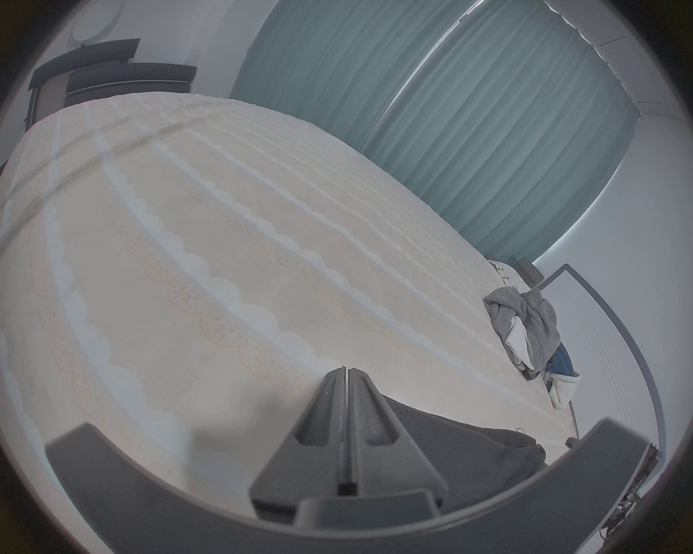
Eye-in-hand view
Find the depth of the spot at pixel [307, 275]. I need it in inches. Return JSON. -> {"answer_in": 6.0}
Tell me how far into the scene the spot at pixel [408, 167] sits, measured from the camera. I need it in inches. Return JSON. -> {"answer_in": 48.7}
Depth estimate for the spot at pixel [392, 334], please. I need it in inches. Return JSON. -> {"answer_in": 6.3}
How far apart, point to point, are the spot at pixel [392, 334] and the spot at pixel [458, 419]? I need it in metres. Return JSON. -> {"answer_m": 0.109}
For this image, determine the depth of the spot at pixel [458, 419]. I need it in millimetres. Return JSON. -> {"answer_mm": 132}
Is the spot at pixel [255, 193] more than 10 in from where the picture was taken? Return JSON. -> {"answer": false}
